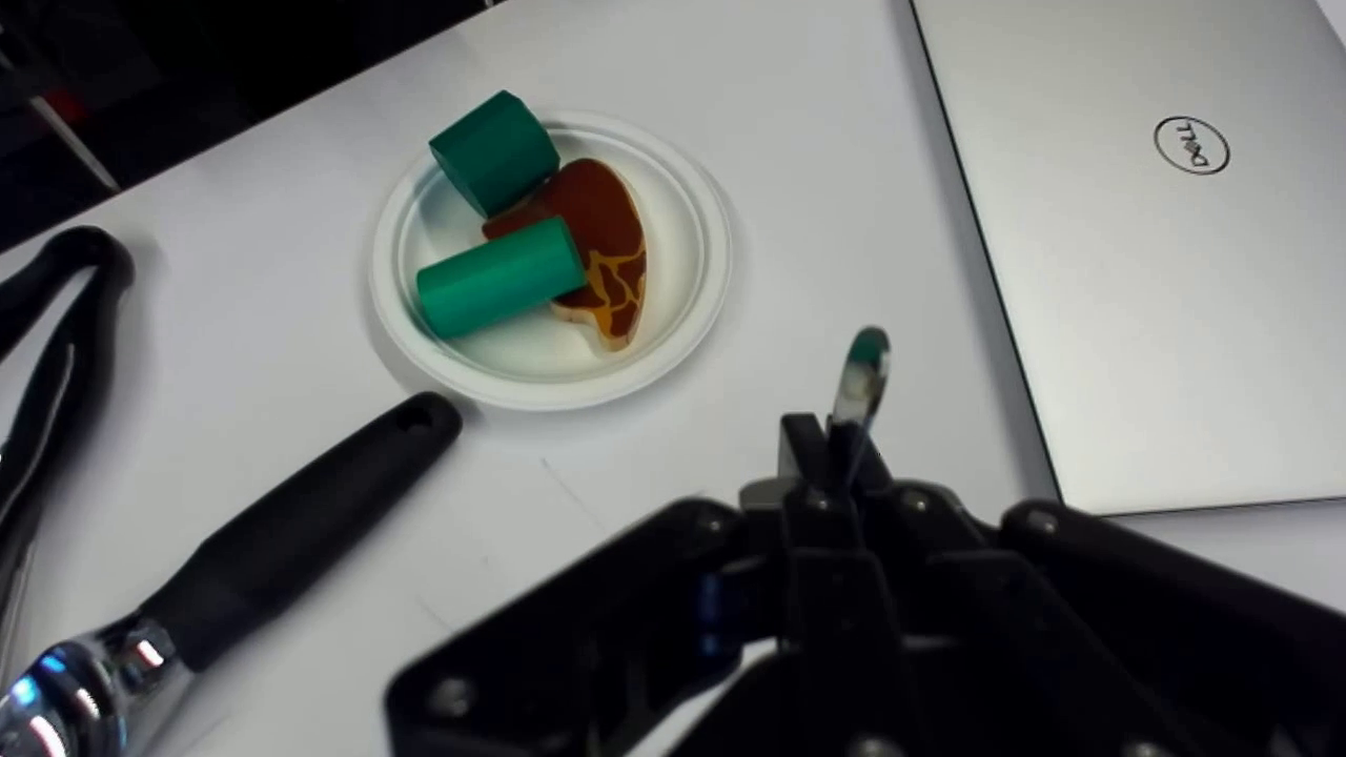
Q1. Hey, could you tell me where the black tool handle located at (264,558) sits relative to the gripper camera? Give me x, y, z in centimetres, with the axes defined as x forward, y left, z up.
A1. [25.8, 13.9, -6.0]

